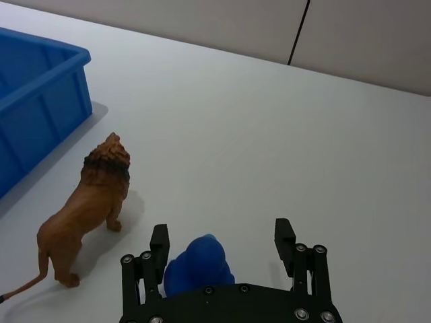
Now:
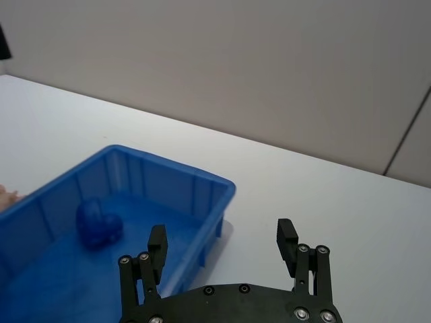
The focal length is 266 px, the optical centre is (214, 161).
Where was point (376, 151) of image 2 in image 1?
[278, 38]
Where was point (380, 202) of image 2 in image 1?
[273, 85]
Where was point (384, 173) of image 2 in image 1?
[289, 63]
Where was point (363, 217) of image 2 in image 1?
[252, 97]
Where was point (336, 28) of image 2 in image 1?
out of view
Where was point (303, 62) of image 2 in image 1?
out of view
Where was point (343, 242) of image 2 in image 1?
[224, 118]
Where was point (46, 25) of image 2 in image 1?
out of view
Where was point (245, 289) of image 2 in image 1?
on the gripper
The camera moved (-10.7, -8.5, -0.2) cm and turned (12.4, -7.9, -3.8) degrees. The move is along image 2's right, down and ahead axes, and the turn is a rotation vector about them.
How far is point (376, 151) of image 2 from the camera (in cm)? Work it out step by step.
In image 1: (278, 38)
Lens distortion: small
With the camera's turn undone = (278, 38) rotated by (-12.4, 7.9, 3.8) degrees = (318, 104)
Disparity in x = 318 - 376 = -58 px
Pixels from centre = 318 - 214 = 104 px
Depth = (focal length * move right - pixels from centre * move ahead) / disparity = (266 * (-10.7) - 104 * (-0.2)) / (-58) = (-2846.2 - (-20.8)) / (-58) = -2825.4 / (-58) = 48.7 cm
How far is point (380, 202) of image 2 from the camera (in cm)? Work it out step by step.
In image 1: (273, 85)
Lens distortion: small
With the camera's turn undone = (273, 85) rotated by (-12.4, 7.9, 3.8) degrees = (313, 148)
Disparity in x = 313 - 380 = -67 px
Pixels from centre = 313 - 214 = 99 px
Depth = (focal length * move right - pixels from centre * move ahead) / disparity = (266 * (-10.7) - 99 * (-0.2)) / (-67) = (-2846.2 - (-19.8)) / (-67) = -2826.4 / (-67) = 42.2 cm
